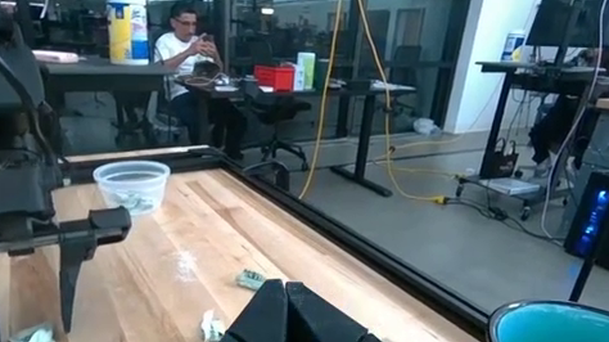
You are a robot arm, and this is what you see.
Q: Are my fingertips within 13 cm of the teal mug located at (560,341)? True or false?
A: false
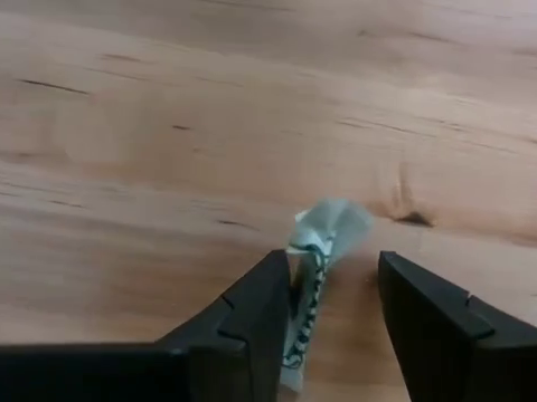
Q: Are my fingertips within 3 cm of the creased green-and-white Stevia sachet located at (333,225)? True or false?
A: true
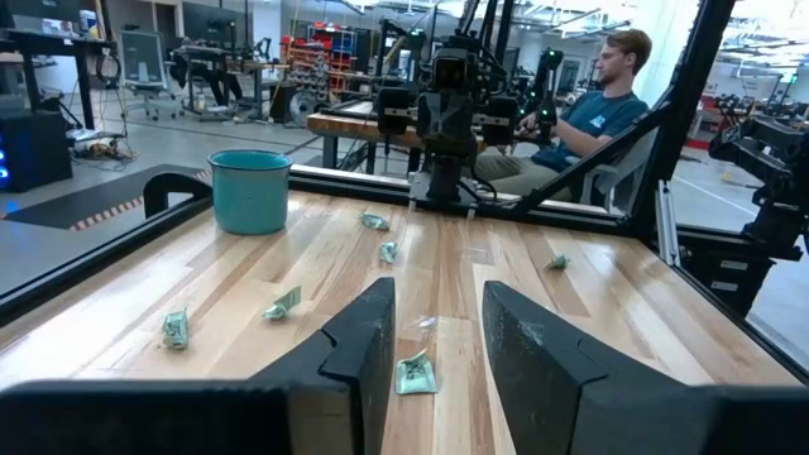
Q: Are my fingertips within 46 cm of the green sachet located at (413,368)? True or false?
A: true
